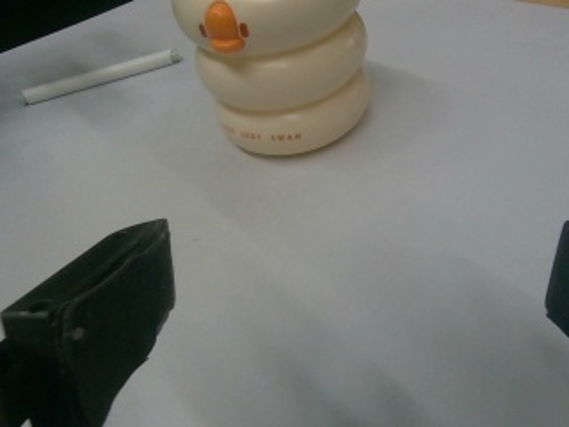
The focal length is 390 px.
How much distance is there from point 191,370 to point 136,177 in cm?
14.5

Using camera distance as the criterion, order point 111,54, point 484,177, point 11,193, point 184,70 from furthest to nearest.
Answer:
point 111,54
point 184,70
point 11,193
point 484,177

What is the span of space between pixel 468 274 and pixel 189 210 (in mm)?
153

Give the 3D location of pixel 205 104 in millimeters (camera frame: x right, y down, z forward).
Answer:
(-61, -85, 308)

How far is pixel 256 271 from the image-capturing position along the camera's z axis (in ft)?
0.623

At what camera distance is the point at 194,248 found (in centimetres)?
20.9

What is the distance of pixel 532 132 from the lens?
21.2 cm

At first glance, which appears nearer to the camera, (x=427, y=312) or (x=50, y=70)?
(x=427, y=312)

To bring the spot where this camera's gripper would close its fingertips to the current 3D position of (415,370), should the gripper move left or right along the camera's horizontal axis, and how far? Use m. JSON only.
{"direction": "right", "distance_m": 0.031}

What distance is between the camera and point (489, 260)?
165 millimetres

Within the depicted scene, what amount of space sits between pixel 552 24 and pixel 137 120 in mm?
337

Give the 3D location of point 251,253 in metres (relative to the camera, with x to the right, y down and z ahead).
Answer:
(-0.016, 0.020, 0.198)

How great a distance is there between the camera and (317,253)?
7.43 inches

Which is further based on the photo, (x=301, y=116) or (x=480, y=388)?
(x=301, y=116)

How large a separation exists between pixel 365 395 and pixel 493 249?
3.43 inches

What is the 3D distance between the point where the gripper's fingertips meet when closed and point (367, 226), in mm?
85

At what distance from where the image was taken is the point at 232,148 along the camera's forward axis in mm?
261

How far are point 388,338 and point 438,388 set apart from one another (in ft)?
0.084

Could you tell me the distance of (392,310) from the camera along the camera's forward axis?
0.160m

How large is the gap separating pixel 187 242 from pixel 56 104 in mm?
239

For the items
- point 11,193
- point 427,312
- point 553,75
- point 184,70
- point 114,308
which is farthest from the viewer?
point 184,70

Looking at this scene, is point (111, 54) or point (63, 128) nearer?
point (63, 128)

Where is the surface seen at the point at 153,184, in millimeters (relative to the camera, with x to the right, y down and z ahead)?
(-82, -19, 253)

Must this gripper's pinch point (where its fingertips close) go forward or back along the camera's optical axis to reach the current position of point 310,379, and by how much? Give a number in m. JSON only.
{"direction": "forward", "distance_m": 0.038}

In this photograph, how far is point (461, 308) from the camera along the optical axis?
6.05 inches

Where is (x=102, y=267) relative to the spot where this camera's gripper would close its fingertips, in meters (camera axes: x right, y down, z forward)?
(-0.050, 0.001, -0.042)

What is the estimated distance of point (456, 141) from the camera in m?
0.221
